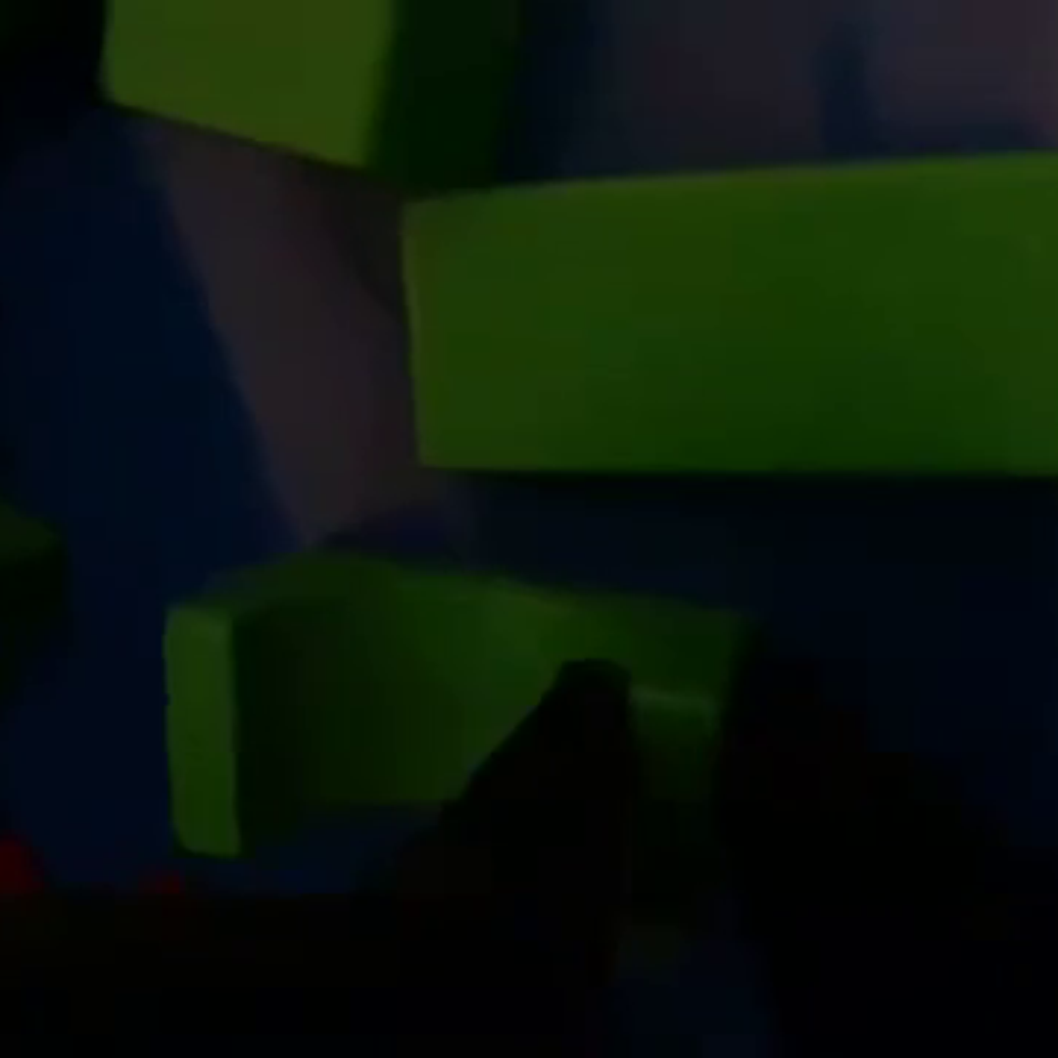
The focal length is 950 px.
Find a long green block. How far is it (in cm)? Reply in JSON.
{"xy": [360, 83], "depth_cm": 8.7}
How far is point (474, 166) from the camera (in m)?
0.10
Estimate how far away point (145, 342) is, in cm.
12.0
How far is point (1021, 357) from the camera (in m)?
0.08
